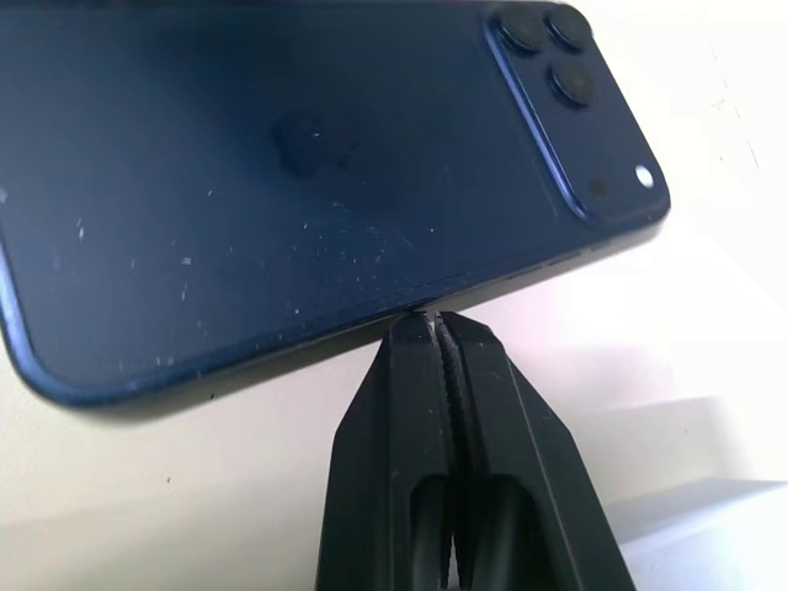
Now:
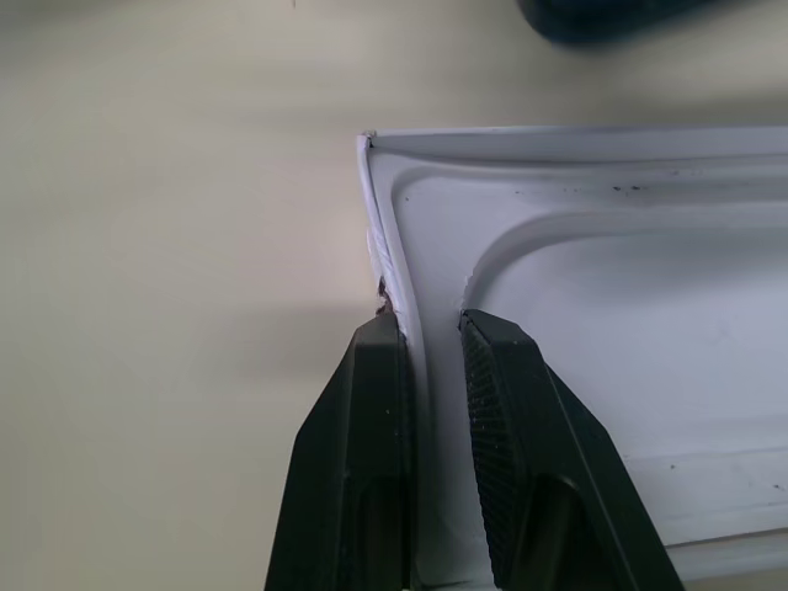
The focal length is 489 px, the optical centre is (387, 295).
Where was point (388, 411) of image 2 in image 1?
on the gripper
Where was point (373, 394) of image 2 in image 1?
on the gripper
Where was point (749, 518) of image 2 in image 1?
out of view
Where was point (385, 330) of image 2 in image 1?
on the gripper
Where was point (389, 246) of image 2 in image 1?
out of view
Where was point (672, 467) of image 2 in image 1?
out of view
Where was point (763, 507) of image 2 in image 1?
out of view
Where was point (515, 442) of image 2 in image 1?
on the gripper
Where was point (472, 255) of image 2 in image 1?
out of view
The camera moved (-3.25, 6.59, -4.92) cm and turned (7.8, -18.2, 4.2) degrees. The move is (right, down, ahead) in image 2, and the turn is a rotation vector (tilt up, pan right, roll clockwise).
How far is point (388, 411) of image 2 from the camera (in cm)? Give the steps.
In image 1: it moves with the camera, so can't triangulate
Depth ≈ 6.5 cm
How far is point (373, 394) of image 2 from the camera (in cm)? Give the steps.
In image 1: it moves with the camera, so can't triangulate
Depth ≈ 6.8 cm
